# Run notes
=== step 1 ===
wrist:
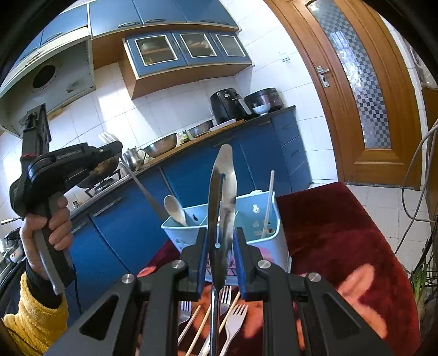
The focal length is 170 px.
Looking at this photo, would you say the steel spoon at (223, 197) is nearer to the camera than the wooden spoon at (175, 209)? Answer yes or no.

yes

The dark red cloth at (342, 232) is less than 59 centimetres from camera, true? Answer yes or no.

yes

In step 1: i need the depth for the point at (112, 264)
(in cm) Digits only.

59.2

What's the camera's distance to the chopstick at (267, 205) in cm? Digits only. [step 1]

23.2

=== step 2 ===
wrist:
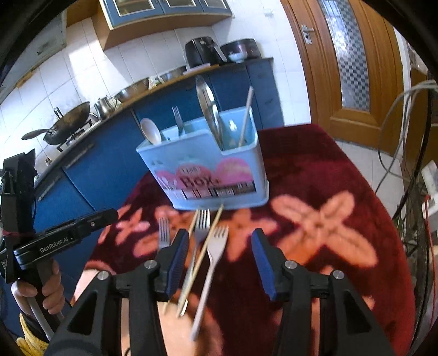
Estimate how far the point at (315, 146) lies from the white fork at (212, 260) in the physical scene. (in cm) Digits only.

33.0

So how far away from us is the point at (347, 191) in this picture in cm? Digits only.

22.0

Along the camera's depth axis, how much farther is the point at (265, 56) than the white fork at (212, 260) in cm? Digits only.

89.8

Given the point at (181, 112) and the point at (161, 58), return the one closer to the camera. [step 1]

point at (161, 58)

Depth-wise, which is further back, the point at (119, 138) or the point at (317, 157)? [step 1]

point at (317, 157)

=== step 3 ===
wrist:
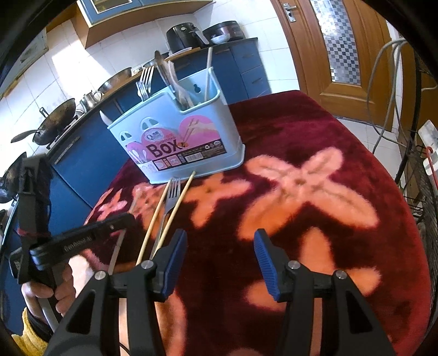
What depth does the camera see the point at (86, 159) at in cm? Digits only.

52.5

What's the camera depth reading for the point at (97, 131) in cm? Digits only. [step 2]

50.5

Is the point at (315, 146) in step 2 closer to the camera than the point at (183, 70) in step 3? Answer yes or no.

yes

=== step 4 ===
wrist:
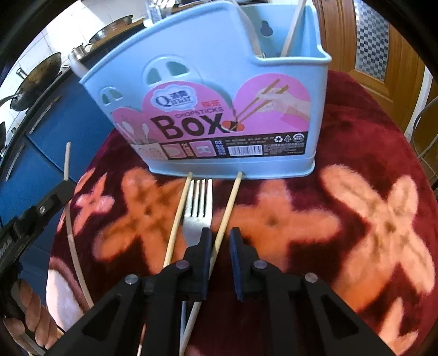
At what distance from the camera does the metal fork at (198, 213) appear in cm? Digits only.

14.2

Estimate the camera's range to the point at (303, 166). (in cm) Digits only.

13.3

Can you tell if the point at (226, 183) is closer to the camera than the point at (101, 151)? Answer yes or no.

yes

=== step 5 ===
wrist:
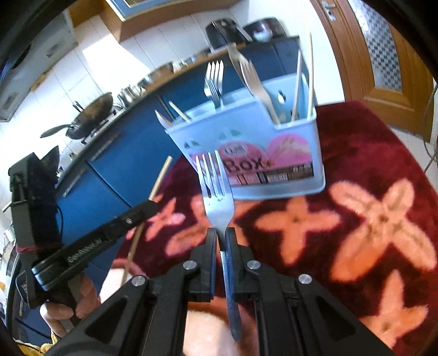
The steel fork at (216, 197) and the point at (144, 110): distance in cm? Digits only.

60.0

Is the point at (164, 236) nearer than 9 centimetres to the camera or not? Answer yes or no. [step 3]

no

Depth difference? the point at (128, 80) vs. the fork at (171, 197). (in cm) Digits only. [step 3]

28.4

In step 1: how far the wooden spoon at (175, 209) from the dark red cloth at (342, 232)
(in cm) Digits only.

33.0

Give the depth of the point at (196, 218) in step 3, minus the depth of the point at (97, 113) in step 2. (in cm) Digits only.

-57.2

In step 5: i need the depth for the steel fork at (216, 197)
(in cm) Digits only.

14.0

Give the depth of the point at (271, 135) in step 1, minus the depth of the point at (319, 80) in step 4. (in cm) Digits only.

104.7

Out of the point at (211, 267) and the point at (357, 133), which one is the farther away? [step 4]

point at (357, 133)

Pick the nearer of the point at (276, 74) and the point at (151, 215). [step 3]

point at (151, 215)

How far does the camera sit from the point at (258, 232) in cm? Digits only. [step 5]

19.7

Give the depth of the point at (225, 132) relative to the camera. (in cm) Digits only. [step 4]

11.4

